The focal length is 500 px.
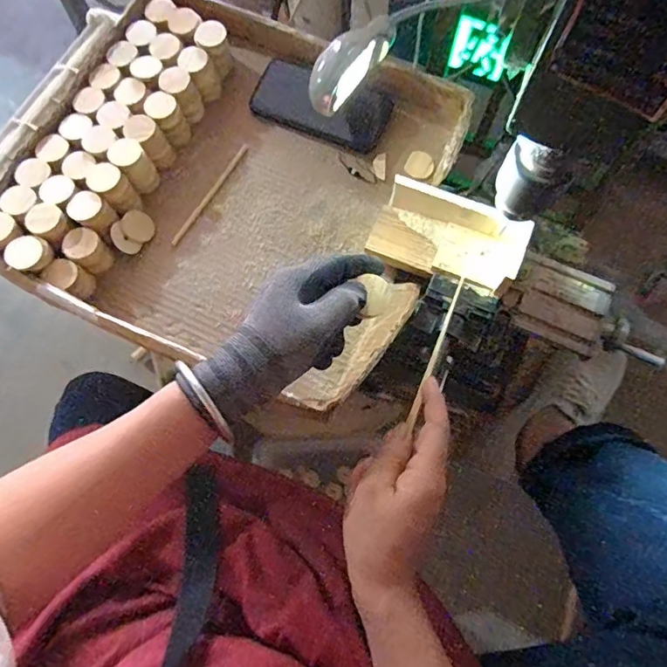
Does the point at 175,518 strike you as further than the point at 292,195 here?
No

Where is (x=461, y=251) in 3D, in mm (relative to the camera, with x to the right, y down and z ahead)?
(129, -82, 503)

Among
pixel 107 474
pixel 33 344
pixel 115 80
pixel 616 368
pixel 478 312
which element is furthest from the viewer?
pixel 33 344

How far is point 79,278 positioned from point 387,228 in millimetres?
321

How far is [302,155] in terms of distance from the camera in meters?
0.59

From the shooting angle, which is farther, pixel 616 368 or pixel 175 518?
pixel 616 368

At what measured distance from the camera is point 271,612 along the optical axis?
0.45 meters

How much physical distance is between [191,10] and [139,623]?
25.60 inches

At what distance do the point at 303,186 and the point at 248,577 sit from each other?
416mm

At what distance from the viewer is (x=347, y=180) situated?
1.890 ft

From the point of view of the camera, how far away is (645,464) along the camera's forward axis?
0.50 metres

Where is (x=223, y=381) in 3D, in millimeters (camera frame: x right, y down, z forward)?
(-74, 32, 337)

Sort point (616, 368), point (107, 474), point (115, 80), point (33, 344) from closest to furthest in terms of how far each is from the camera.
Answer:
point (107, 474) < point (115, 80) < point (616, 368) < point (33, 344)

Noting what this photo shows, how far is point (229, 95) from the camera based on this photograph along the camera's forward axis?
0.60 meters

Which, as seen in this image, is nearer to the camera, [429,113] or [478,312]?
[478,312]

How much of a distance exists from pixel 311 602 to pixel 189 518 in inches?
5.59

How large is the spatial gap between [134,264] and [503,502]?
1.686ft

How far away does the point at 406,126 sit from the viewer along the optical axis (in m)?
0.58

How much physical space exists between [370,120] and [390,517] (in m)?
0.44

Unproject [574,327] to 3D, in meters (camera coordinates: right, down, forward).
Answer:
(0.264, -0.006, 0.545)

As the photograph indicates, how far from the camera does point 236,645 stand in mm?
420

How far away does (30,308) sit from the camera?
1.16m

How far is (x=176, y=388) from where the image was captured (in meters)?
0.34
